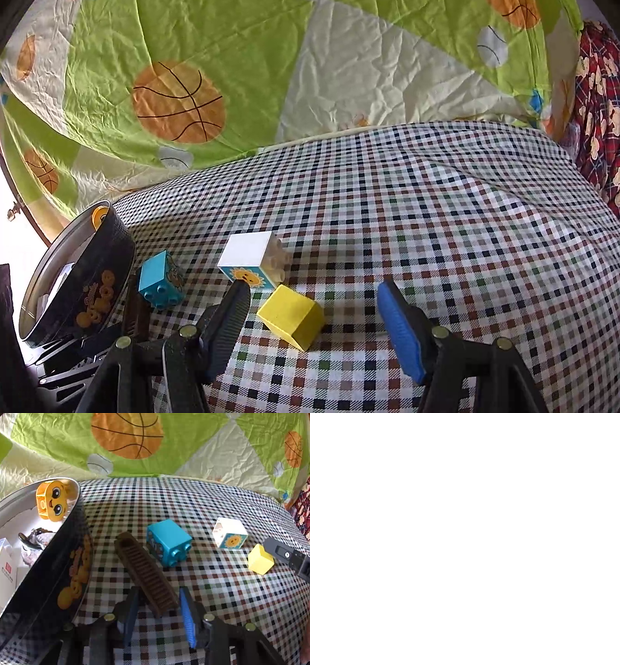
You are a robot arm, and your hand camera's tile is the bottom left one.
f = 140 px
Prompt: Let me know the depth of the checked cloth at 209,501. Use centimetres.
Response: It's roughly 27.6 centimetres from the lens.

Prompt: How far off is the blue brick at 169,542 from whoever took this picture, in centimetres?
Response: Roughly 13.4 centimetres.

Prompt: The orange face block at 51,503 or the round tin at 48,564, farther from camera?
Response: That's the orange face block.

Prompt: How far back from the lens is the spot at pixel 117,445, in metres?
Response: I'd say 0.253 metres.

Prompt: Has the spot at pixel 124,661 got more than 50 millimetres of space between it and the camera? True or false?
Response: True.

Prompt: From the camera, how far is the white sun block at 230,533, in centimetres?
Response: Roughly 15.9 centimetres from the viewpoint.

